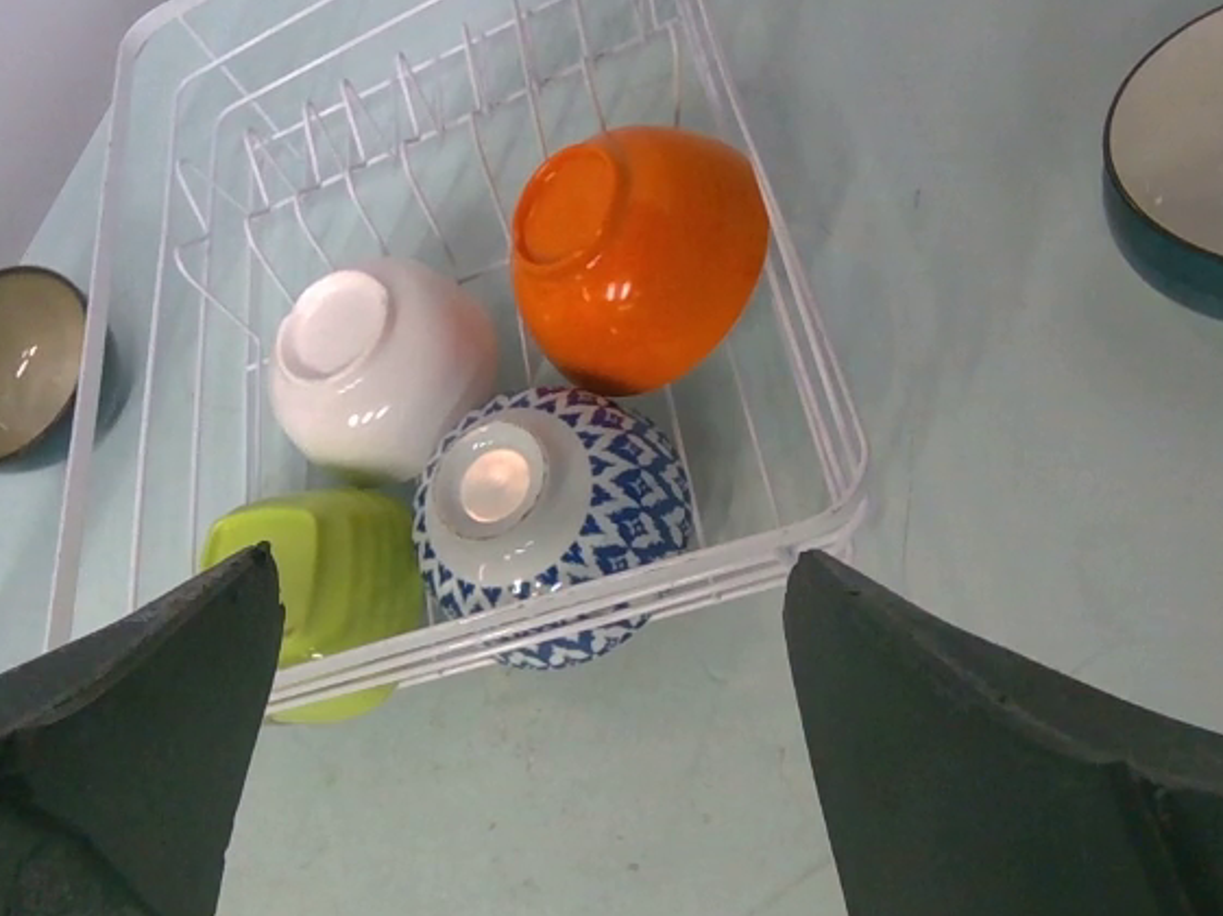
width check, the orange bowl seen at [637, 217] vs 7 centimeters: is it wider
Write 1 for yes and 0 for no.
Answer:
1
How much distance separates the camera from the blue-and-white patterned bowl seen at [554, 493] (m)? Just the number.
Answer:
0.33
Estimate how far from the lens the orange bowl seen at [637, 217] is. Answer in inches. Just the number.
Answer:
14
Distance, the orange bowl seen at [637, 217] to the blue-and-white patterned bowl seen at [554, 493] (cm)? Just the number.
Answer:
11
